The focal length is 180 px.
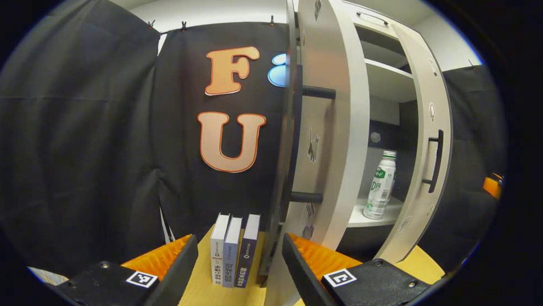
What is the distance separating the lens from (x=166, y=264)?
0.077 m

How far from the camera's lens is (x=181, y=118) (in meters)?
0.837

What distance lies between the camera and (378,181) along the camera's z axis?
0.405 metres

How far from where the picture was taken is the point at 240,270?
39.8cm

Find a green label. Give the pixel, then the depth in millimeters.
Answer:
(381, 184), 393 millimeters

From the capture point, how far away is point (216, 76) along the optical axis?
0.812 m

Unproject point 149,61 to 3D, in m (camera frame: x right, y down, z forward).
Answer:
(-0.680, -0.623, 0.705)

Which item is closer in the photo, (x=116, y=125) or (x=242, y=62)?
(x=116, y=125)

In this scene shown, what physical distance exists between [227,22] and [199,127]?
80.6 cm

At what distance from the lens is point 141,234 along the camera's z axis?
626mm

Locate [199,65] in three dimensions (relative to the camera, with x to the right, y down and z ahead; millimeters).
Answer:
(-382, -563, 813)

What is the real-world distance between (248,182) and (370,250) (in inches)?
26.78

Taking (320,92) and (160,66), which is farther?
(160,66)

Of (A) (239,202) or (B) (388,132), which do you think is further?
(A) (239,202)

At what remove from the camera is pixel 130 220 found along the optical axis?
1.906ft

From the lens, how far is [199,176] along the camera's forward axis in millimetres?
874

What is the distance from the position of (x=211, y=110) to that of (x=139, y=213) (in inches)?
28.45

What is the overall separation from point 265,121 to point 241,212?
56.6cm
